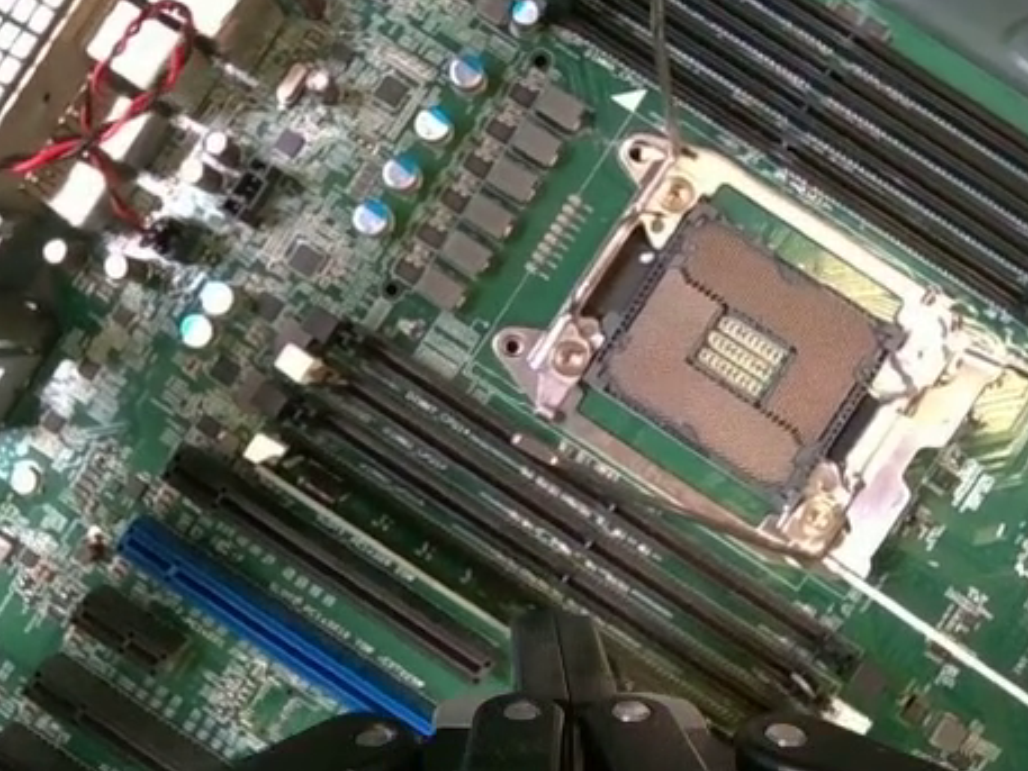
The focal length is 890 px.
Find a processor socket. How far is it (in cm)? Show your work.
Location: (747, 358)
Endpoints: (642, 291), (847, 421)
Apparent size = √((847 − 642)² + (421 − 291)²) = 243 px
Actual size ≈ 5.8 cm
Depth = focal length × actual size ÷ apparent size = 890 × 5.8 ÷ 243 = 21.2 cm
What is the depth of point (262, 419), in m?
0.22
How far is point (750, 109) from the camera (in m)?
0.21
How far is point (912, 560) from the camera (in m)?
0.21
